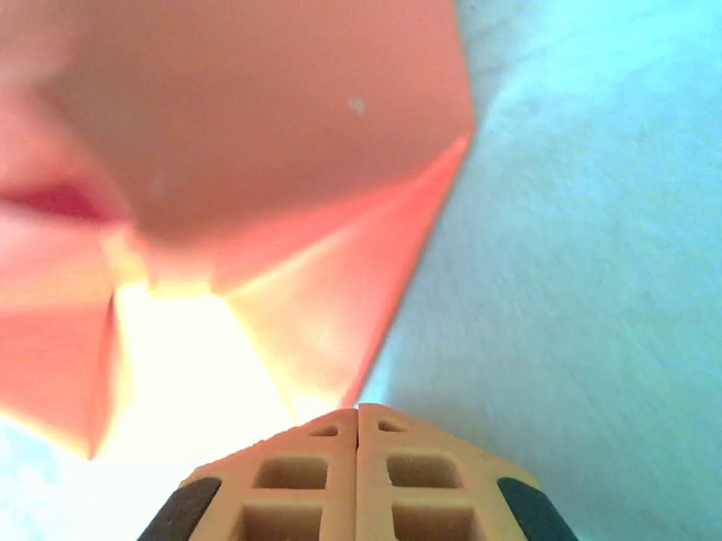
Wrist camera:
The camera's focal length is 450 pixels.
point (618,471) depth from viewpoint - 3.0 inches
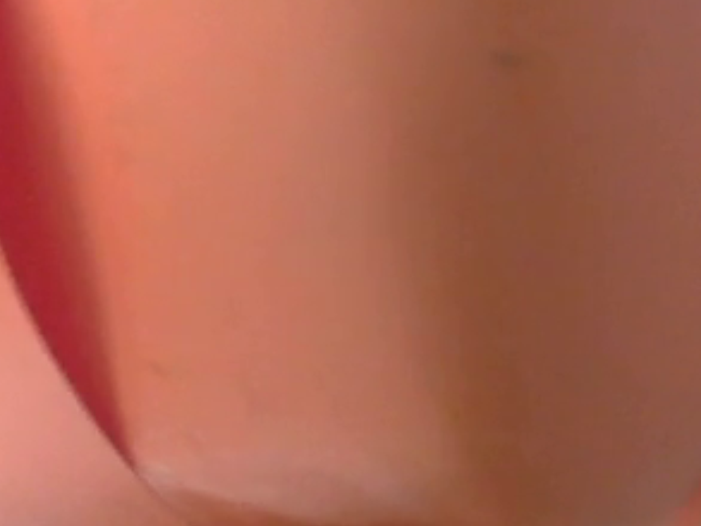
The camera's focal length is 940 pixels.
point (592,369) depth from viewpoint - 3.7 inches
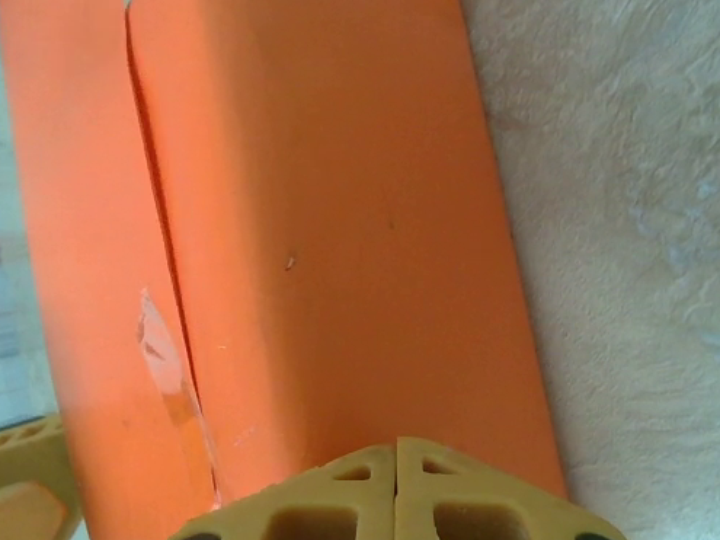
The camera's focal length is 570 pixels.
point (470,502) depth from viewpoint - 2.8 inches
